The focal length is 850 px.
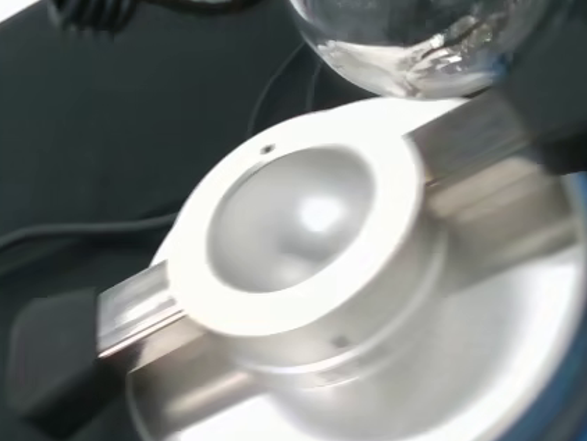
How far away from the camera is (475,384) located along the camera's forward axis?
8.08 inches

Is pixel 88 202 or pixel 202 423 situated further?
pixel 88 202

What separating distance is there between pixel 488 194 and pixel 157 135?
32.6 centimetres

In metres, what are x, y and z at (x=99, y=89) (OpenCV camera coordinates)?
(-0.136, -0.092, 0.589)

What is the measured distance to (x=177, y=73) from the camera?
55.6 centimetres

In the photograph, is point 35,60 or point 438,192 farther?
point 35,60

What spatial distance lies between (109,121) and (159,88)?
0.131 ft

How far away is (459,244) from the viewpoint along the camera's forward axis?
0.23 m

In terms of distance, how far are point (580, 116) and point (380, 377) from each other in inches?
3.18

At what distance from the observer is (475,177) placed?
0.22 metres

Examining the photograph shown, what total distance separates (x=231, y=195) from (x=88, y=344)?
5.9 centimetres

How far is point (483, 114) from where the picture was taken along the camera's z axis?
22.6 cm

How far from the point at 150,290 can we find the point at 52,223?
285 millimetres

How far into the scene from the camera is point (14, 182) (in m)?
0.56

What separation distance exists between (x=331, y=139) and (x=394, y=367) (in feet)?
0.21

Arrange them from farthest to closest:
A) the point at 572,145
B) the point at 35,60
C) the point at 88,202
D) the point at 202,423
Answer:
the point at 35,60 > the point at 88,202 > the point at 202,423 > the point at 572,145

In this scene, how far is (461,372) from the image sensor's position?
0.21 meters

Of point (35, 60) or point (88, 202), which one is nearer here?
point (88, 202)

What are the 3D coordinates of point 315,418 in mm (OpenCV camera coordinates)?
(5, 51, 220)

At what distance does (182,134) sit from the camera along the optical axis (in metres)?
0.51

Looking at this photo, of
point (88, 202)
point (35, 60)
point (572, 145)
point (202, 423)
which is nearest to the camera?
point (572, 145)

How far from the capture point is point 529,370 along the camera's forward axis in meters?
0.20

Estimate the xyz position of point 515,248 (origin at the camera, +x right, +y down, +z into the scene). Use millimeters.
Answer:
(57, 7, 223)
